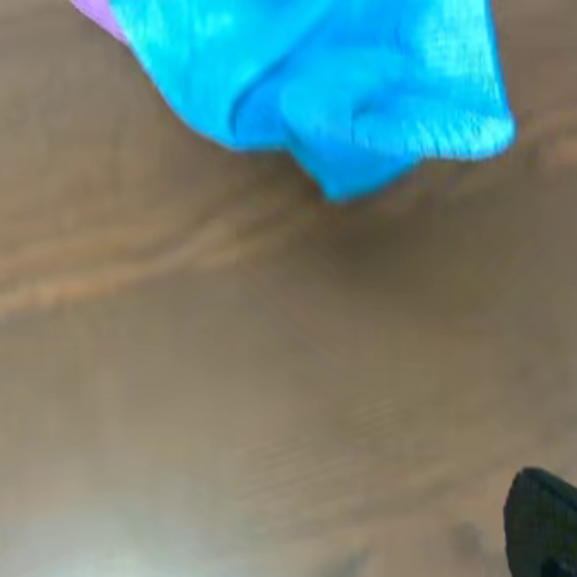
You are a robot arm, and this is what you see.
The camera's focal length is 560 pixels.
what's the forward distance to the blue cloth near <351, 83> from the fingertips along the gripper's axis Approx. 25.7 centimeters
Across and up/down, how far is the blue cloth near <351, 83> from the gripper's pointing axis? Right: 6.4 centimeters, then up: 5.6 centimeters
